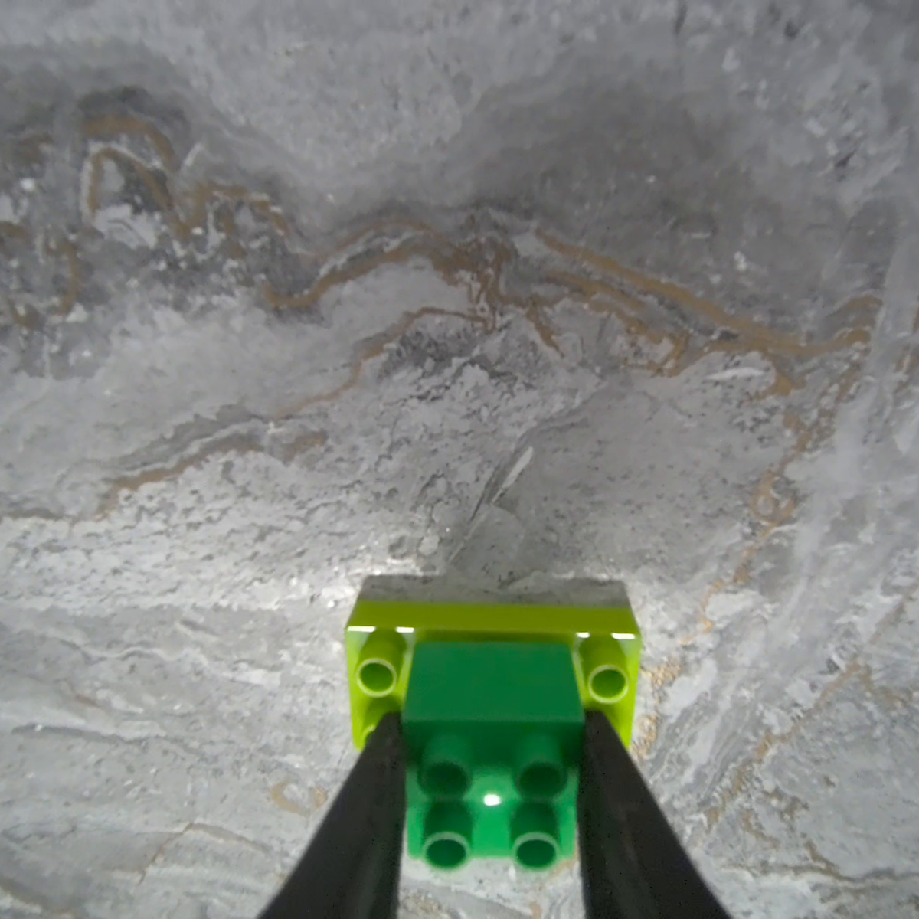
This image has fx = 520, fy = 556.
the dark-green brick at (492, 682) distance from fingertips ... 1.3 centimetres
